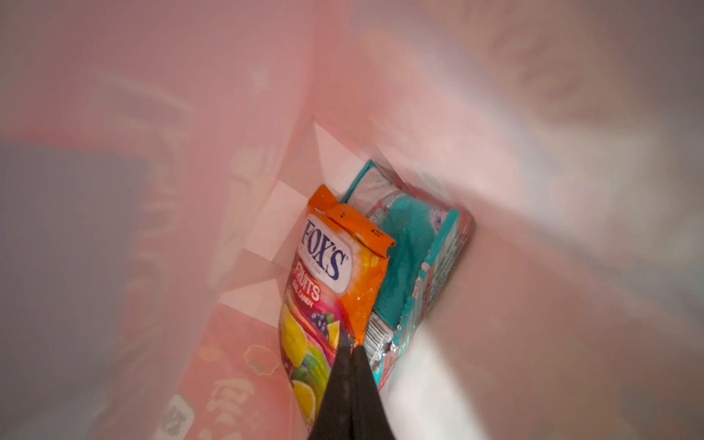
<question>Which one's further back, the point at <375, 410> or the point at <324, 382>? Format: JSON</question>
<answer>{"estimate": "point at <324, 382>"}</answer>
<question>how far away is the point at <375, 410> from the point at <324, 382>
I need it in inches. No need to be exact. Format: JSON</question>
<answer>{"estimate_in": 6}</answer>
